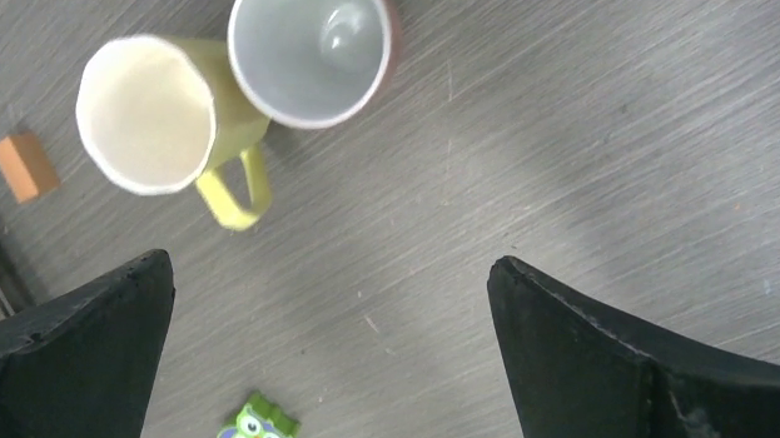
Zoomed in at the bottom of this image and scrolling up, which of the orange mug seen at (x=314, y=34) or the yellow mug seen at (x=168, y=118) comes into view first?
the yellow mug

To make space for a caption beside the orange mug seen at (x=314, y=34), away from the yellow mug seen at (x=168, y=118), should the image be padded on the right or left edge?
right

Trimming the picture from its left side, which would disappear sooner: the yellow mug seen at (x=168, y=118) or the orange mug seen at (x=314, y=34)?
the yellow mug

